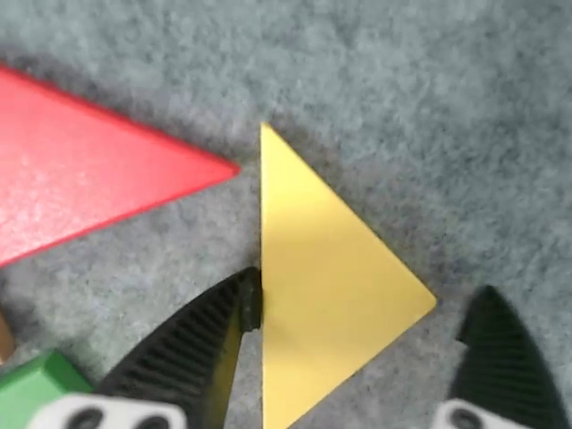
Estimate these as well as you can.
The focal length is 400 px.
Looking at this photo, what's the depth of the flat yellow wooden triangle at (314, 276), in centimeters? 11.3cm from the camera.
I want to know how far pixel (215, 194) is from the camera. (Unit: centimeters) Its depth is about 11.2cm.
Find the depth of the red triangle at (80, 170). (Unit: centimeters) Somewhere near 10.3cm.
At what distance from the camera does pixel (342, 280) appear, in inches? About 4.5in from the camera.
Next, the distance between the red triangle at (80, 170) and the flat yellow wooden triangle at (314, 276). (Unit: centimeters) Looks like 6.7cm.
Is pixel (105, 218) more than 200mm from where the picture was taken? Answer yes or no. No
